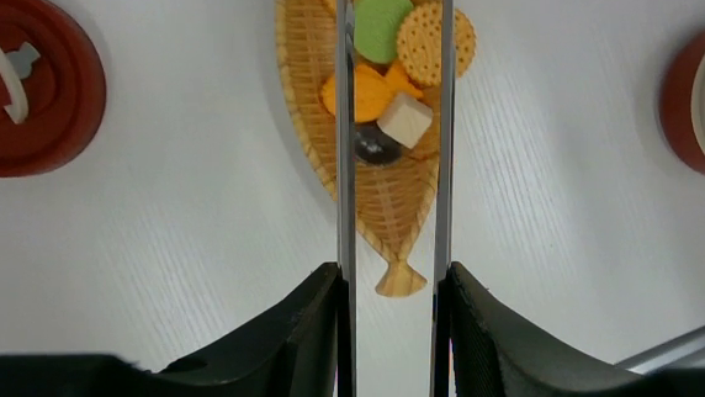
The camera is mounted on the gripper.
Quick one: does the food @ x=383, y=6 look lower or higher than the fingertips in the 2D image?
Higher.
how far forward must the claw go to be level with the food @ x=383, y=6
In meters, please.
0.202
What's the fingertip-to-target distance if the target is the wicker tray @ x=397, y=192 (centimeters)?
16.9
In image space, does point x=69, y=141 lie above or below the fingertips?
Above.
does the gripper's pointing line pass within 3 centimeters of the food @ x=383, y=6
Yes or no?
Yes.
